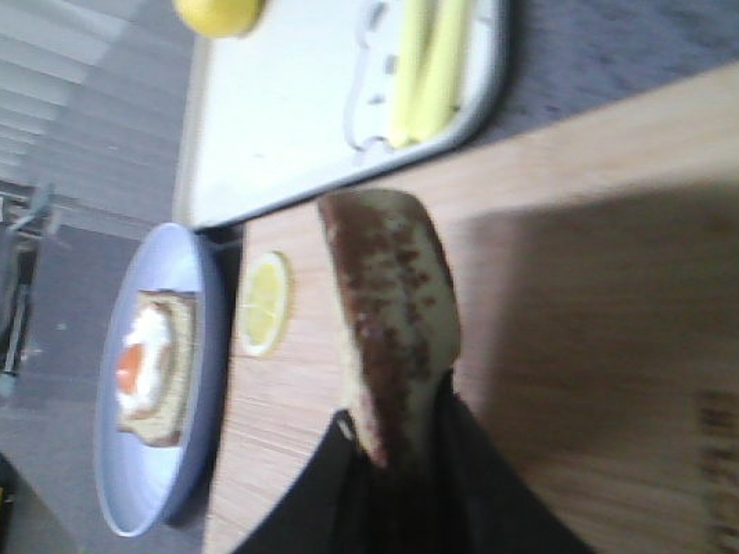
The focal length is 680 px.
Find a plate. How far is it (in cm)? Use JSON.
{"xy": [146, 481], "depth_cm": 51.9}
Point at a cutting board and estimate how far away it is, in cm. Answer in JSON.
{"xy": [638, 245], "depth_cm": 19.6}
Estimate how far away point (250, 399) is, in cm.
37.8
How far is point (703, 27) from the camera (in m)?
0.214
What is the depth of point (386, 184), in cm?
31.5
